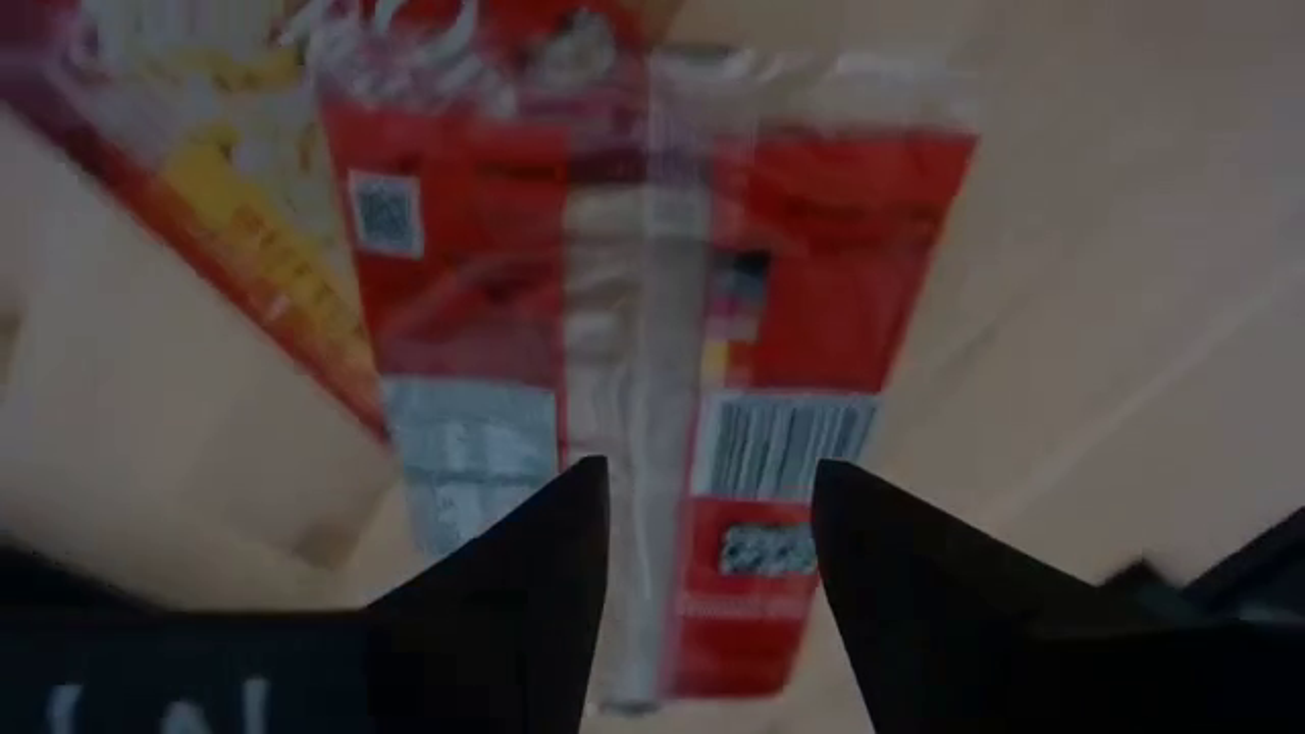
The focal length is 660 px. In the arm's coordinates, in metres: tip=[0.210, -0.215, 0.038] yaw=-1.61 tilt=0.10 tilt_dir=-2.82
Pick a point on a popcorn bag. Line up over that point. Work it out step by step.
Popcorn bag: pixel (645, 221)
Where the gripper would land: (711, 452)
Gap right in the image ≈ -0.012 m
Gap up in the image ≈ 0.043 m
Image right, in the arm's axes = (cos(yaw), sin(yaw)) = (cos(-1.61), sin(-1.61)) = (-0.039, -0.999)
Image up, in the arm's axes = (-sin(yaw), cos(yaw)) = (0.999, -0.039)
Move = gap right * image right + gap up * image up = -0.012 * (-0.039, -0.999) + 0.043 * (0.999, -0.039) = (0.043, 0.010) m
Target = tip + move = (0.210, -0.215) + (0.043, 0.010) = (0.253, -0.205) m
Distance to move = sqrt(0.043^2 + 0.010^2) = 0.044 m
Lined up already (within 0.02 m)? 0.044 >= 0.02, so no
